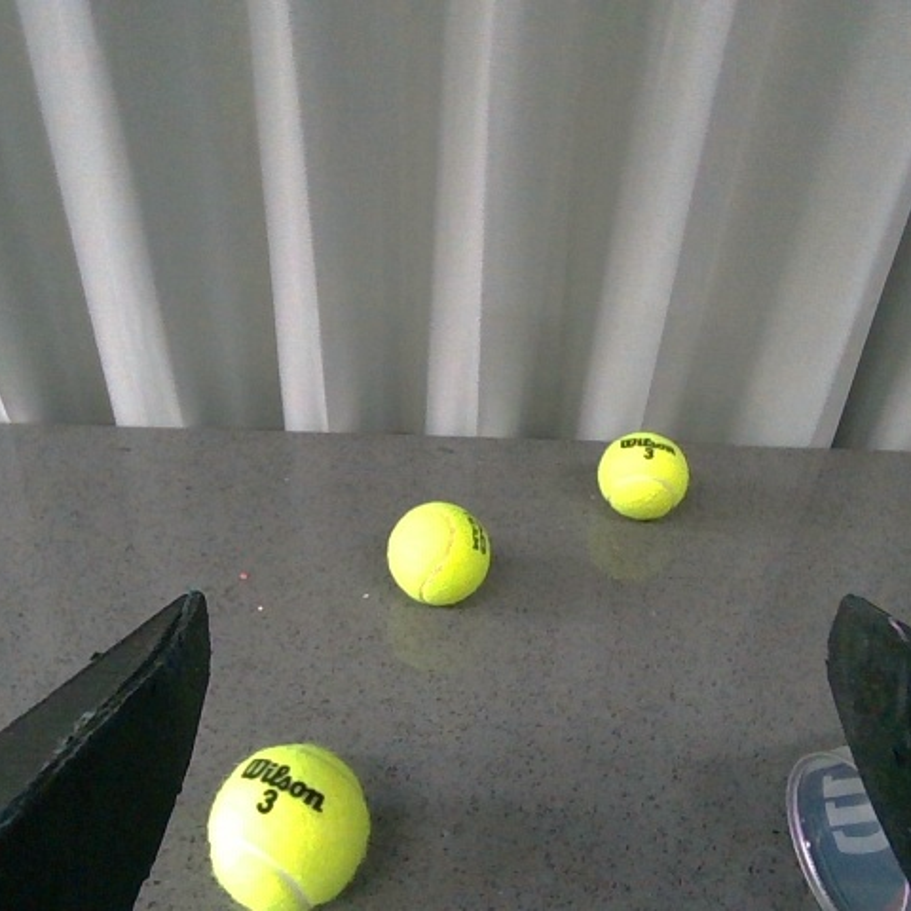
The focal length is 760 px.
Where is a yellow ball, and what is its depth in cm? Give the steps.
Pixel: (289, 824)
Endpoints: (207, 827), (369, 827)
Span in pixels = 369 - 207 = 162 px
Actual span ≈ 6.7 cm
Distance from the camera = focal length · actual span / span in pixels = 760 · 6.7 / 162 = 31.4 cm
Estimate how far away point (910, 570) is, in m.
0.569
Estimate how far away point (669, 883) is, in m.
0.348
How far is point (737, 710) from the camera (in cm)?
44.0
